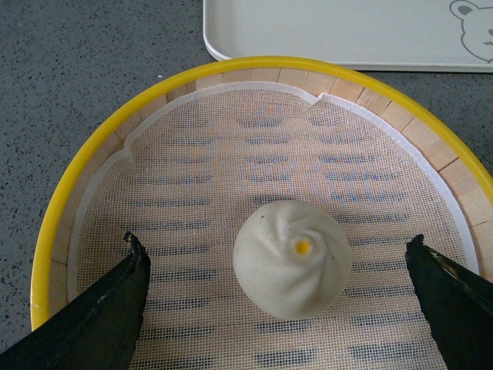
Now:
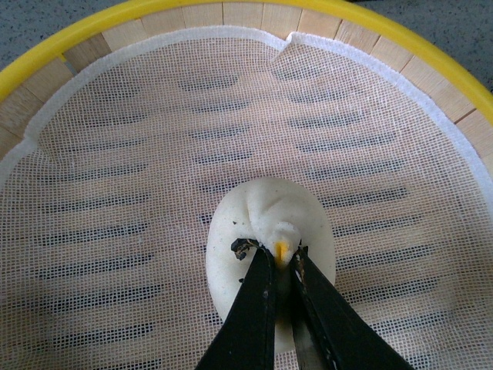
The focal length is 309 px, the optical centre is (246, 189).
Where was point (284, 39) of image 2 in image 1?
[316, 97]
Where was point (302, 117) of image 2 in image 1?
[323, 154]
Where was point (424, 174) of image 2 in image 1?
[413, 206]
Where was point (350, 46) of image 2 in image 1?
[363, 108]
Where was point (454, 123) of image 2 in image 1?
[438, 170]
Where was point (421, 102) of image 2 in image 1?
[412, 153]
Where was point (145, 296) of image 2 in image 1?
[198, 273]
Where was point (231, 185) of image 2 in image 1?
[267, 199]
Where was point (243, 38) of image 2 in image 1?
[285, 92]
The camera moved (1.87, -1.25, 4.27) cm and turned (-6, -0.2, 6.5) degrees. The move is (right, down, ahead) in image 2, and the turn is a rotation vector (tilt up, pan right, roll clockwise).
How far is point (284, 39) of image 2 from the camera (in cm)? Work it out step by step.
Match in image 1: (316, 97)
Lens distortion: small
Without the rotation = (316, 97) rotated by (6, 0.2, -6.5) degrees = (307, 53)
Parallax in x = 307 - 284 = 23 px
Pixels from centre = 307 - 246 = 61 px
Depth = (focal length * move right - pixels from centre * move ahead) / parallax = (309 * 1.87 - 61 * 4.27) / 23 = (577.83 - 260.47) / 23 = 317.36 / 23 = 13.8 cm
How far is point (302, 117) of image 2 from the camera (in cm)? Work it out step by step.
Match in image 1: (323, 154)
Lens distortion: small
Without the rotation = (323, 154) rotated by (6, 0.2, -6.5) degrees = (319, 112)
Parallax in x = 319 - 302 = 17 px
Pixels from centre = 319 - 246 = 73 px
Depth = (focal length * move right - pixels from centre * move ahead) / parallax = (309 * 1.87 - 73 * 4.27) / 17 = (577.83 - 311.71) / 17 = 266.12 / 17 = 15.7 cm
